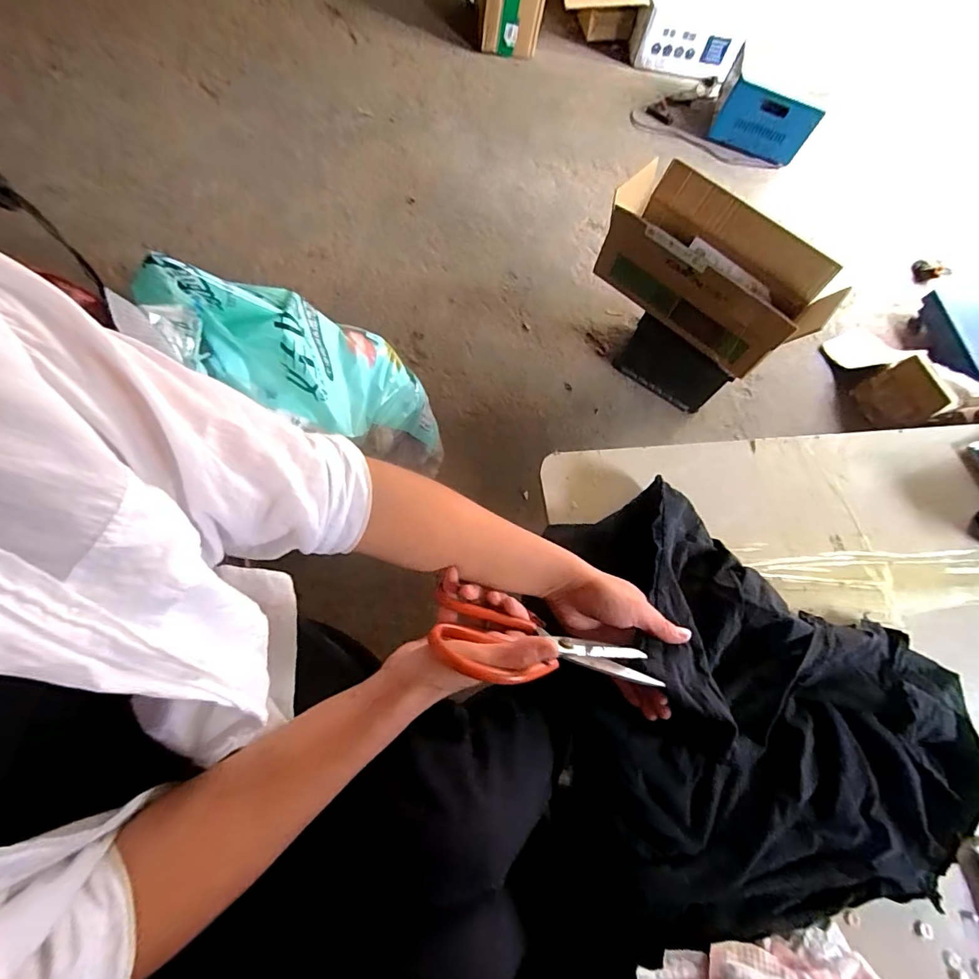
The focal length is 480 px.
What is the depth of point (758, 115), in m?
1.308
